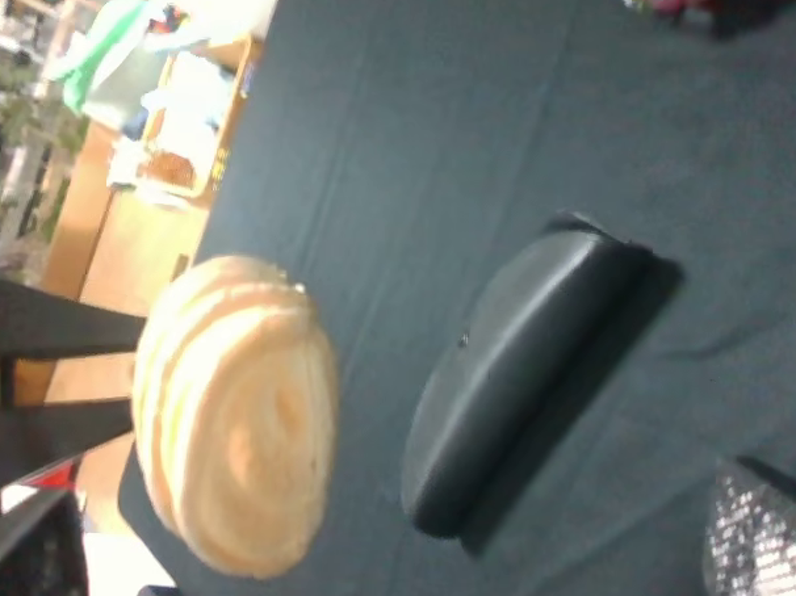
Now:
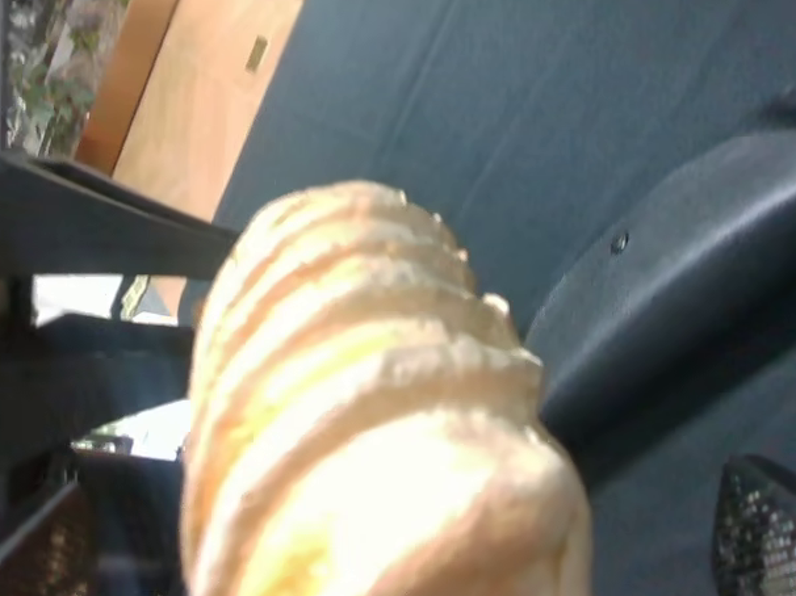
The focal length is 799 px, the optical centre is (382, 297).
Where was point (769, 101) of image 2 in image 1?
[553, 224]
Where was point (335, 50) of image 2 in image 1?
[242, 240]
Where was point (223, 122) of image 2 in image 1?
hidden
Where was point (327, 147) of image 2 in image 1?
hidden
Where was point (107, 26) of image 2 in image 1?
[31, 264]
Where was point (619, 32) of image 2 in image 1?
[450, 193]
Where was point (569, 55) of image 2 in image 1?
[419, 215]
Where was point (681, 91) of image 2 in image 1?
[497, 228]
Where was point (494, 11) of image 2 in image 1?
[361, 191]
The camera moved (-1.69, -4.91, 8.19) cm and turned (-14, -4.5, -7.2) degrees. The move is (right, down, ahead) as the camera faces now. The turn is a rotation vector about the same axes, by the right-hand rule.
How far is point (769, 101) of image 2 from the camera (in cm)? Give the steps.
Same point in image 1: (553, 224)
Lens distortion: small
Without the rotation = (553, 224) rotated by (14, 4.5, 7.2) degrees = (652, 44)
Disparity in x = 652 - 769 = -117 px
Pixels from centre = 652 - 382 = 270 px
Depth = (focal length × move right - pixels from centre × move ahead) / disparity = (799 × (-1.69) - 270 × 8.19) / (-117) = (-1350.31 - 2211.3) / (-117) = -3561.61 / (-117) = 30.4 cm
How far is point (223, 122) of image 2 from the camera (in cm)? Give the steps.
Same point in image 1: hidden, so can't triangulate
Estimated depth ≈ 275.0 cm
